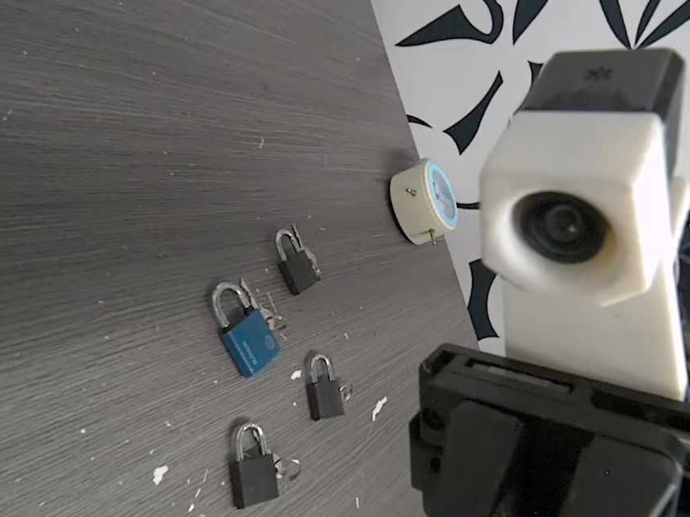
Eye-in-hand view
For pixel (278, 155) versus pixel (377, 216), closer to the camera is pixel (278, 155).
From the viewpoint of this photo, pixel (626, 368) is 0.138 m away.
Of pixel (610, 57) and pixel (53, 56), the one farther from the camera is pixel (53, 56).
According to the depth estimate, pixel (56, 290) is 0.308 m from the camera.
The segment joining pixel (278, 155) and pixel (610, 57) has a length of 0.410 m.
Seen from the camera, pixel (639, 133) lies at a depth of 0.097 m.
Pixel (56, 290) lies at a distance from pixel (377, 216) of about 0.372 m.
